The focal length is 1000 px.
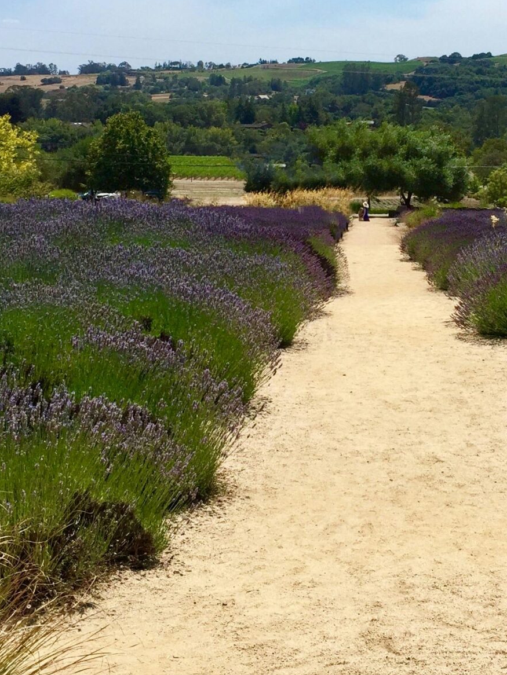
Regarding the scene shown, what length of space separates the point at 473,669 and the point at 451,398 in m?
4.47

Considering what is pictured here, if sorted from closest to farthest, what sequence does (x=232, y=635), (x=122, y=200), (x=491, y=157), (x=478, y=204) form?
(x=232, y=635) → (x=122, y=200) → (x=478, y=204) → (x=491, y=157)

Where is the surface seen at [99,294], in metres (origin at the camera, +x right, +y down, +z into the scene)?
(-1.09, -0.32, 7.28)

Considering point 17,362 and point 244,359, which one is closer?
point 17,362

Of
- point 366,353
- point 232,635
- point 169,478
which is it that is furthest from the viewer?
point 366,353

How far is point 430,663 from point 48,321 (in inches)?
138

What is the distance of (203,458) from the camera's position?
5453mm

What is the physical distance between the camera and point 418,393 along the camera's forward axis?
7.99 meters

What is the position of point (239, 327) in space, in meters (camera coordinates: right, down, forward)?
(-0.10, -0.08, 7.50)

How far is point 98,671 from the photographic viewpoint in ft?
11.2

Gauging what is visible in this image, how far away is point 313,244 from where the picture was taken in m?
16.1

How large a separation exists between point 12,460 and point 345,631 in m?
1.52

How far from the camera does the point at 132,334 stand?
626 cm

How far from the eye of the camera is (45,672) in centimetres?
323

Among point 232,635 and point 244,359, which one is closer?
point 232,635

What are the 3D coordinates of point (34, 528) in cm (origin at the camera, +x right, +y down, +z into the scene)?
(-83, 72, 408)

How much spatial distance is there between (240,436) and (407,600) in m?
2.85

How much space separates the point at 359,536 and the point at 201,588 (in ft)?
3.11

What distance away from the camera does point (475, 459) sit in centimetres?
613

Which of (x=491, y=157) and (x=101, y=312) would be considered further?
(x=491, y=157)

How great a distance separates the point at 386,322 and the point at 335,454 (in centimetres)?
550

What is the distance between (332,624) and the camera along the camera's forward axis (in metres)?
3.86

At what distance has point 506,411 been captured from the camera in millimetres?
7243
